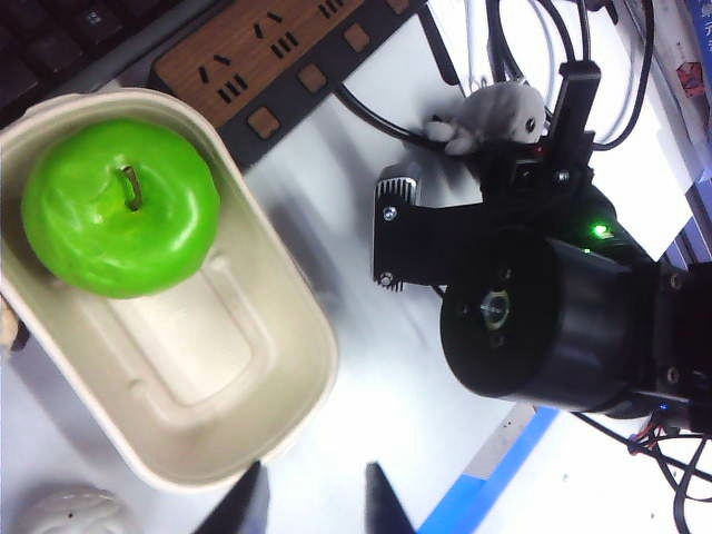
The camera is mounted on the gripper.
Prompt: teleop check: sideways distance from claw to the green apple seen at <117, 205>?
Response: Left: 9 centimetres.

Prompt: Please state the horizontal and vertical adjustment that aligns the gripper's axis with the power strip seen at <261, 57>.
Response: Left: 5 centimetres; up: 5 centimetres.

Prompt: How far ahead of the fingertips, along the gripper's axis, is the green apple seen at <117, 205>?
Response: ~13 centimetres.

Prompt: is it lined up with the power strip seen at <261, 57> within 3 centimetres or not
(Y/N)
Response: N.

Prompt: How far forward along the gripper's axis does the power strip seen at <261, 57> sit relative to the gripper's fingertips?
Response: ~24 centimetres.

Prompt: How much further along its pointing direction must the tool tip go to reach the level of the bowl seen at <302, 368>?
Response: ~15 centimetres.

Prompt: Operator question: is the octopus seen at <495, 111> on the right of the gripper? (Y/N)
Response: Y.

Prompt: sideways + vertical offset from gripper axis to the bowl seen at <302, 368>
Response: Left: 3 centimetres; down: 11 centimetres.

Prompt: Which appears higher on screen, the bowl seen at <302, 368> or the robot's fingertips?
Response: The bowl seen at <302, 368>.

